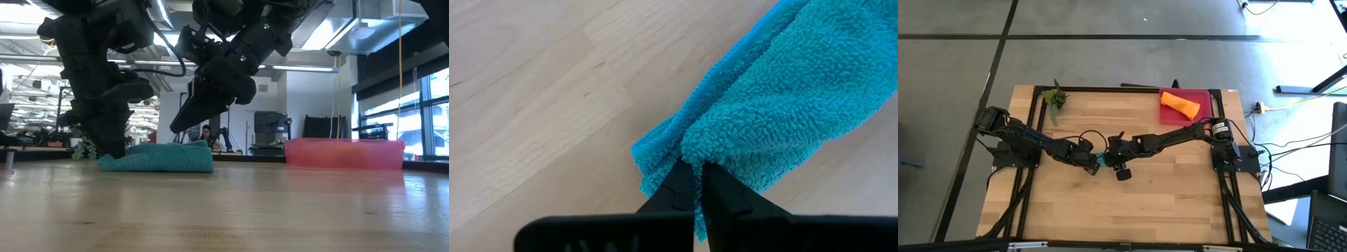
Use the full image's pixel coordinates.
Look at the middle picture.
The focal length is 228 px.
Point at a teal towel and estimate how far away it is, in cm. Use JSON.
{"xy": [690, 151], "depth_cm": 9.1}
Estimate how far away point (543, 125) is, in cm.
10.4
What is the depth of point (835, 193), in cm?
12.1
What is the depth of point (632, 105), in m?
0.108
